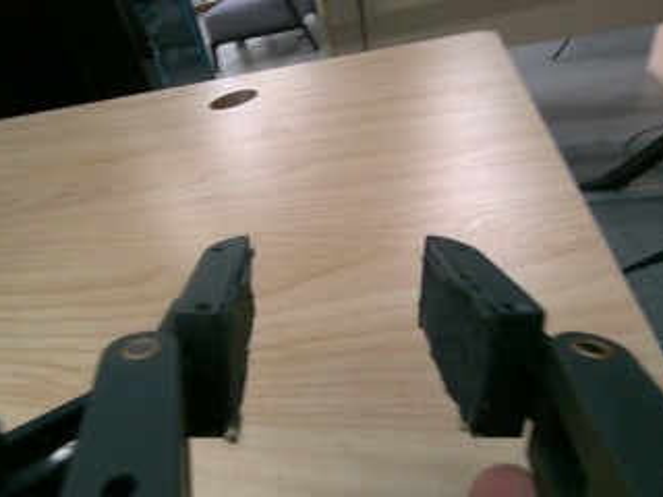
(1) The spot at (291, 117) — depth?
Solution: The spot at (291, 117) sits about 36.8 cm away.
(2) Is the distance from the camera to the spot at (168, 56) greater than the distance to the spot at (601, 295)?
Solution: Yes
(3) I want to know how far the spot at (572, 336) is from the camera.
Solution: Approximately 7.3 cm.
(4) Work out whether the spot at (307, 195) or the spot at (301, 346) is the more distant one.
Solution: Farther: the spot at (307, 195)
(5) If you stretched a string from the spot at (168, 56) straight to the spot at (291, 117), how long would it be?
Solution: Around 151.3 cm.
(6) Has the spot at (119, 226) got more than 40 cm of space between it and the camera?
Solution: No
